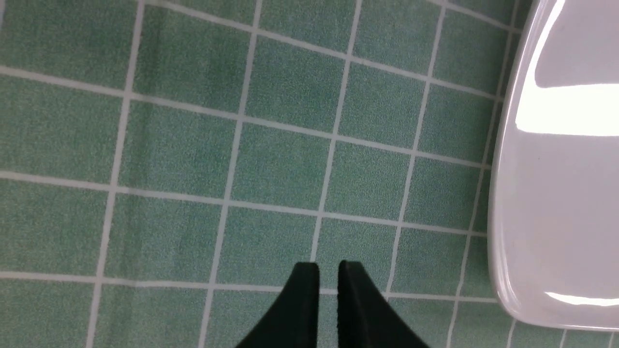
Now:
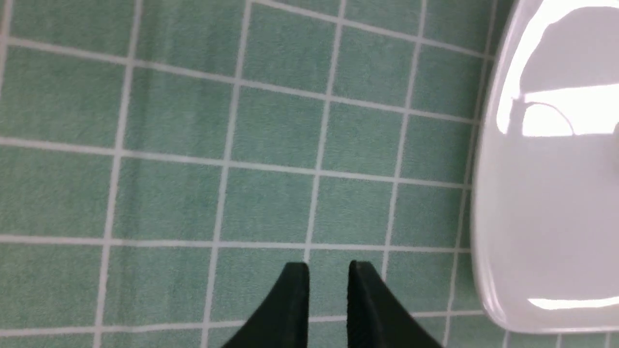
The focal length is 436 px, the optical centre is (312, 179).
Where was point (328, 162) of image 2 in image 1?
[345, 127]
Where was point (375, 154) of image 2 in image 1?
[394, 122]
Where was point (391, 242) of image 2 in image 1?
[405, 218]
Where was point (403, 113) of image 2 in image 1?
[424, 82]
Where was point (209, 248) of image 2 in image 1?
[219, 206]
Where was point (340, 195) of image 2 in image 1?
[355, 162]
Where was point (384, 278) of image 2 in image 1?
[394, 256]
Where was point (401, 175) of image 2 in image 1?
[419, 148]
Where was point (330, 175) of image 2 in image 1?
[347, 141]
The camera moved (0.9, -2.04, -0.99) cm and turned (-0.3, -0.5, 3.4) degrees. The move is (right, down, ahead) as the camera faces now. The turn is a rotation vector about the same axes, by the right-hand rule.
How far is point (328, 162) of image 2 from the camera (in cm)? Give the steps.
Same point in image 1: (345, 127)
Lens distortion: small
Without the rotation = (345, 127) rotated by (0.3, 0.5, -3.4) degrees = (346, 123)
Disparity in y = 123 - 162 = -39 px
Pixels from centre = 123 - 179 = -56 px
Depth = (focal length · move down - pixels from centre · move ahead) / disparity = (436 · (-2.04) - (-56) · (-0.99)) / (-39) = (-889.44 - 55.44) / (-39) = -944.88 / (-39) = 24.2 cm
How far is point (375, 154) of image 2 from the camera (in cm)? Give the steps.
Same point in image 1: (394, 122)
Lens distortion: small
Without the rotation = (394, 122) rotated by (0.3, 0.5, -3.4) degrees = (394, 115)
Disparity in y = 115 - 154 = -39 px
Pixels from centre = 115 - 179 = -64 px
Depth = (focal length · move down - pixels from centre · move ahead) / disparity = (436 · (-2.04) - (-64) · (-0.99)) / (-39) = (-889.44 - 63.36) / (-39) = -952.8 / (-39) = 24.4 cm
